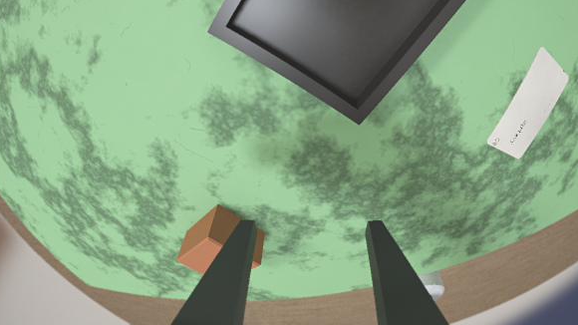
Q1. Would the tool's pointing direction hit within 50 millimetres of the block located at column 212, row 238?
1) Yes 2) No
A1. 2)

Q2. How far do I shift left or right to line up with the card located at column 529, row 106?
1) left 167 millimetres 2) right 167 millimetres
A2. 2)

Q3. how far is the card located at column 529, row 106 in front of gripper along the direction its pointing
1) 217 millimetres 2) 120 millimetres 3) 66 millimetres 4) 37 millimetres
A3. 3)

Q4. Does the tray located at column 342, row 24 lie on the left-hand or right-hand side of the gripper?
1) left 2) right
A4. 2)

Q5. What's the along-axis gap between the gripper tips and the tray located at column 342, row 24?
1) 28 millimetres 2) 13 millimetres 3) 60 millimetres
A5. 3)

